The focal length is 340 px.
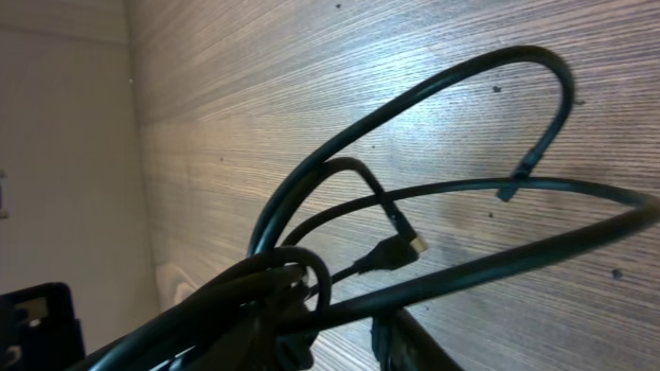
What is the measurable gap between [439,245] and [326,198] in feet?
0.39

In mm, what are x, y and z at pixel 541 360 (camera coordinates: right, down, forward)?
(129, 107, 208)

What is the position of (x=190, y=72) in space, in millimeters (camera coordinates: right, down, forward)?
(-207, -167, 506)

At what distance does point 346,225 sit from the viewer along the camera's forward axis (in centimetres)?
31.3

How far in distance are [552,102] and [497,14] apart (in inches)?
2.40

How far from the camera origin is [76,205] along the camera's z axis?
67.5 cm

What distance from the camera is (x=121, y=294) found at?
2.452ft

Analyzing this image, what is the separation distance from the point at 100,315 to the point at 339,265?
66.7cm

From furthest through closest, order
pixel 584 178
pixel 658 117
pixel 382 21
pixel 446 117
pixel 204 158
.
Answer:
1. pixel 204 158
2. pixel 382 21
3. pixel 446 117
4. pixel 584 178
5. pixel 658 117

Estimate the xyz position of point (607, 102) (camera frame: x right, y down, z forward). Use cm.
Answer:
(13.8, -4.1, 16.9)

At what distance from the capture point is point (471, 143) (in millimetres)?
220

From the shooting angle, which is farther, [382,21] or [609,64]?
[382,21]

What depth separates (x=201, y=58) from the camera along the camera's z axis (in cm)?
47.5

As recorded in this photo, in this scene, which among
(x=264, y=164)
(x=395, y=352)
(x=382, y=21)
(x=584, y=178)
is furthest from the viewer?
(x=264, y=164)

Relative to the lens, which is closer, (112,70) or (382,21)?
(382,21)

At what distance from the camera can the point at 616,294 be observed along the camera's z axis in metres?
0.18

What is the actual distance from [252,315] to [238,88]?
0.38m

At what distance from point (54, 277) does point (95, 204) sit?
0.16 m

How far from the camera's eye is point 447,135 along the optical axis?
0.760 ft

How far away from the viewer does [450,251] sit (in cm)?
24.1

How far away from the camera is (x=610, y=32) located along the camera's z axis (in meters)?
0.16

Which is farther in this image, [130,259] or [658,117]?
[130,259]

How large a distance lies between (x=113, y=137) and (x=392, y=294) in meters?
0.79
